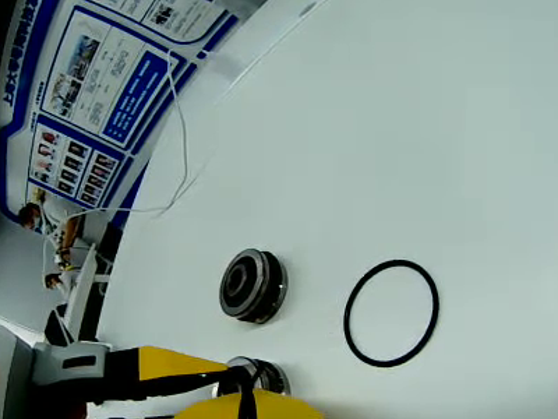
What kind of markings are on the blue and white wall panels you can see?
Printed text and pictures
If I'm looking through this camera, how far away is the small metal wheel at x=260, y=373? In feet, please.
0.4 feet
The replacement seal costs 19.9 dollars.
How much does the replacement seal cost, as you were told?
19.9 dollars
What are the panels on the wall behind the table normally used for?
Displaying information
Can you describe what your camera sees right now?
I see a white tabletop with a thin black ring and dark, round metal parts on it, with yellow and black gripper parts at the lower edge. In the background there are blue and white display panels and some people, all appearing tilted.
Guess how far the surface at x=36, y=90 is from the lens. In feet, please.
6.2 feet
From this vantage point, how far off is the surface at x=449, y=232? In feet, please.
0.3 feet
Is it the surface at x=106, y=123 or the surface at x=399, y=268 that's closer to the camera?
The surface at x=399, y=268
